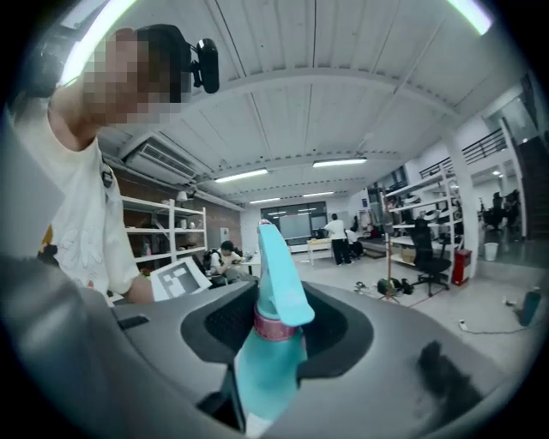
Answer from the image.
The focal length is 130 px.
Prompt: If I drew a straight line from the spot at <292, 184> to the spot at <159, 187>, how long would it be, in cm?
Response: 444.7 cm.

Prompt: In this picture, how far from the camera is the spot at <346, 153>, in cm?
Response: 295.5 cm.

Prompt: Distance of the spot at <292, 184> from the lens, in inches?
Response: 201.7 in.

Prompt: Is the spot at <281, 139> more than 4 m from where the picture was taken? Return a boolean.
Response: False

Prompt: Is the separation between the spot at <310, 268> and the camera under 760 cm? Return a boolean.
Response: True

